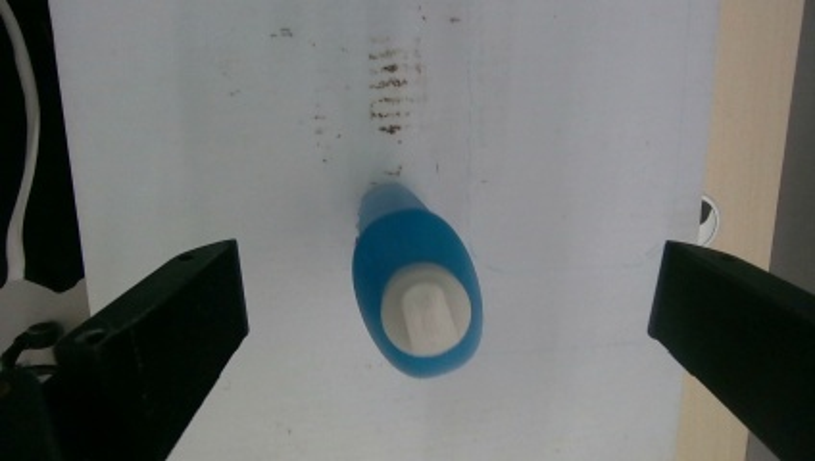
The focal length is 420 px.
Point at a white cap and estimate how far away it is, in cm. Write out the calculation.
Position in the image: (425, 300)
Edges: (425, 264), (425, 356)
Size in the image = 356 - 264 = 92 px
Physical size: about 3.3 cm
Depth = focal length * physical size / size in the image = 420 * 3.3 / 92 = 15.1 cm
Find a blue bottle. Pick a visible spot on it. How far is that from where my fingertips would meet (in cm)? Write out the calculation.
Where the fingertips would meet: at (439, 254), depth: about 11.2 cm
Blue bottle: at (414, 271), depth: about 15.0 cm
Forward = object depth - fingertip depth = 15.0 - 11.2 = 3.8 cm
Right of the fingertips: about -0.6 cm
Down from the fingertips: about 0.8 cm
Distance = sqrt(forward^2 + right^2 + down^2) = sqrt(3.8^2 + (-0.6)^2 + 0.8^2) = 3.9 cm
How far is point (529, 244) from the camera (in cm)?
34.7
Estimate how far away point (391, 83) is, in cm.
31.8
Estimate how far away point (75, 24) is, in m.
0.29
